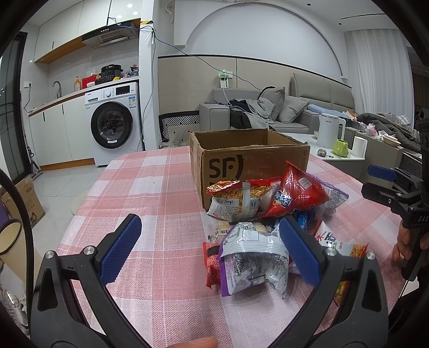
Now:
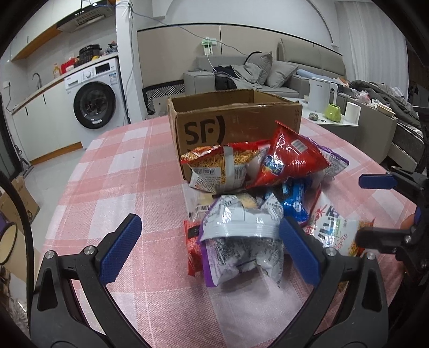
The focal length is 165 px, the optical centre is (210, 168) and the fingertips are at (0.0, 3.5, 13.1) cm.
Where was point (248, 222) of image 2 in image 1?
[261, 241]
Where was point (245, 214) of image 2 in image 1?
[259, 235]
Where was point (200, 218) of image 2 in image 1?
[220, 240]
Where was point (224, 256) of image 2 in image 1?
[240, 269]
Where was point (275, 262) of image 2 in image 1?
[281, 276]
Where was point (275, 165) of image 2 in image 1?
[284, 198]
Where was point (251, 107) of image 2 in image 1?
[266, 148]
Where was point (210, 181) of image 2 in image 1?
[229, 210]
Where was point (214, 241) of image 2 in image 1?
[232, 257]
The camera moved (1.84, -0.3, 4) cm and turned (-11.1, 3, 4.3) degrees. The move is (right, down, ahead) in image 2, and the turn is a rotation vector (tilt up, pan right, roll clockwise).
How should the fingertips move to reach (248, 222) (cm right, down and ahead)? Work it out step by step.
Same point in image 1: (261, 241)
Lens distortion: too large to triangulate
Depth: about 13.4 cm
Right of the camera: about 3.2 cm
Down from the camera: about 4.6 cm
From the fingertips = (right, down, depth) - fingertips = (3.2, 4.6, 13.4) - (0.0, 3.5, 13.1) = (3.2, 1.1, 0.3) cm
Between the fingers? maybe
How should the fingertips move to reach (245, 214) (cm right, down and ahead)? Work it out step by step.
Same point in image 1: (259, 235)
Lens distortion: too large to triangulate
Depth: about 14.0 cm
Right of the camera: about 3.1 cm
Down from the camera: about 4.1 cm
From the fingertips = (right, down, depth) - fingertips = (3.1, 4.1, 14.0) - (0.0, 3.5, 13.1) = (3.1, 0.6, 0.9) cm
Between the fingers? maybe
